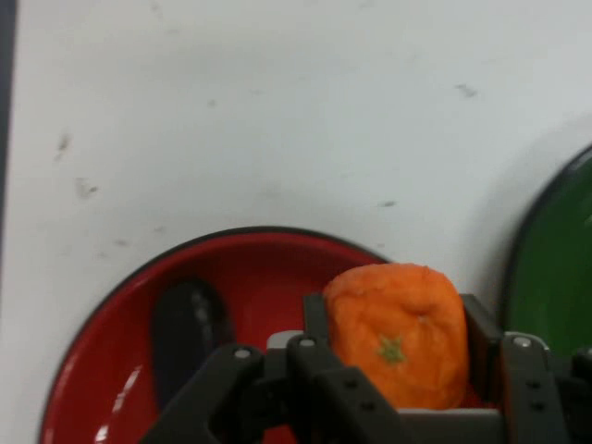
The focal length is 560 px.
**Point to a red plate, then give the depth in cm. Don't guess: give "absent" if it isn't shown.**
column 268, row 268, 30 centimeters

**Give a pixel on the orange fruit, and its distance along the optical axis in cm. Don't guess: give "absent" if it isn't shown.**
column 399, row 335, 15 centimeters

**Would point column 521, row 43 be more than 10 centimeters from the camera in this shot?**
Yes

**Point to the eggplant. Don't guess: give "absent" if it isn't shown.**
column 189, row 328

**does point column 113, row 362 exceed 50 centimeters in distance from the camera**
No

